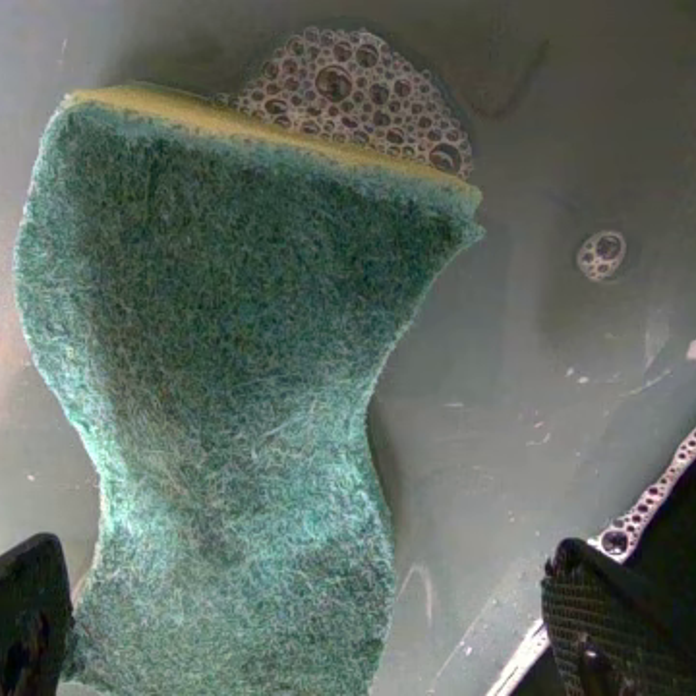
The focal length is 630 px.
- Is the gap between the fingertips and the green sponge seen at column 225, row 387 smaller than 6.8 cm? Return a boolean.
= true
